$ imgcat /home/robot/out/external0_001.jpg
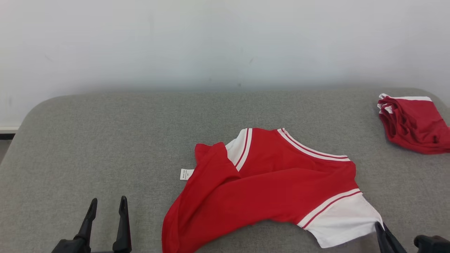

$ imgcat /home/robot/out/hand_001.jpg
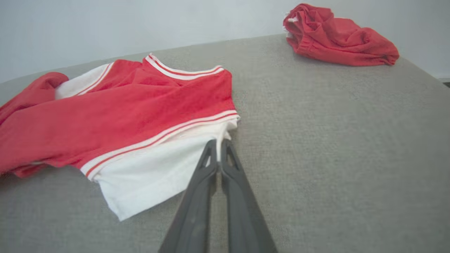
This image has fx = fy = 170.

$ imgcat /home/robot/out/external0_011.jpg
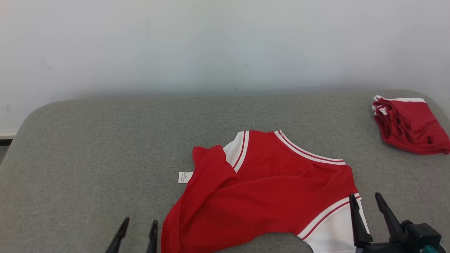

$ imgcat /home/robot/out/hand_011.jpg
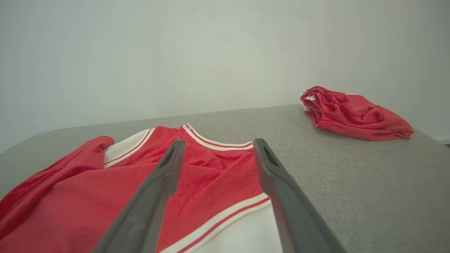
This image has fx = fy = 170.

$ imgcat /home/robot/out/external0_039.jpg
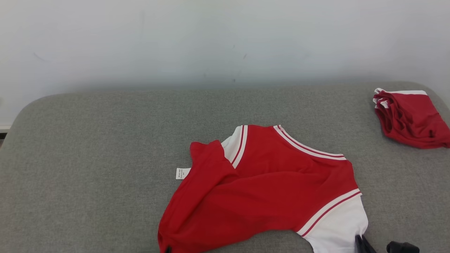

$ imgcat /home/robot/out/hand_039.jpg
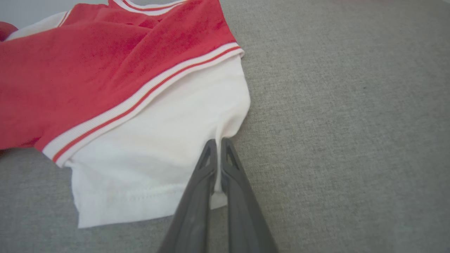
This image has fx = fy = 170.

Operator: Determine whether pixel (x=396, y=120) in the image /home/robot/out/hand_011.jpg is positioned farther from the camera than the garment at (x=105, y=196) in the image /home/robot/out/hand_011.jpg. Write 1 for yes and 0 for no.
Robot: 1
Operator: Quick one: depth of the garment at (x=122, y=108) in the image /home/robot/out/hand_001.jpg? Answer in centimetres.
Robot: It's 18.7 cm away.
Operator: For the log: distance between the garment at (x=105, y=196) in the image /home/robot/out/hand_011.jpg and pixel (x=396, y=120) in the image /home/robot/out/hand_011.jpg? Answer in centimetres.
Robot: Just about 43.3 cm.
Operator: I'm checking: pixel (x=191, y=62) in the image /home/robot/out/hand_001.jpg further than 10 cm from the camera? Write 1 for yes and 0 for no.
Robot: 1
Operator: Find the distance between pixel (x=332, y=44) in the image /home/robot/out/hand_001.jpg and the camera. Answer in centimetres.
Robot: Around 24.3 cm.
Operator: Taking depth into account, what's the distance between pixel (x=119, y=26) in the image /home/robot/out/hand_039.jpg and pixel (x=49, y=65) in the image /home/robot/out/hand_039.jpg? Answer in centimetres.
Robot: About 6.8 cm, straight-line.
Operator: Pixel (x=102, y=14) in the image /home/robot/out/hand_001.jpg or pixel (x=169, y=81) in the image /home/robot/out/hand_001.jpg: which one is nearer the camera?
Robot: Pixel (x=169, y=81) in the image /home/robot/out/hand_001.jpg is nearer.
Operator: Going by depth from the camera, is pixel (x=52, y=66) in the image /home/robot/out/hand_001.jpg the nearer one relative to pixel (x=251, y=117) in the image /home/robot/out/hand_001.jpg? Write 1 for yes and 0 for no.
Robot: 0
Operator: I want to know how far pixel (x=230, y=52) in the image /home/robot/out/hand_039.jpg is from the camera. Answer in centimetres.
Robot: I'd say 14.5 cm.
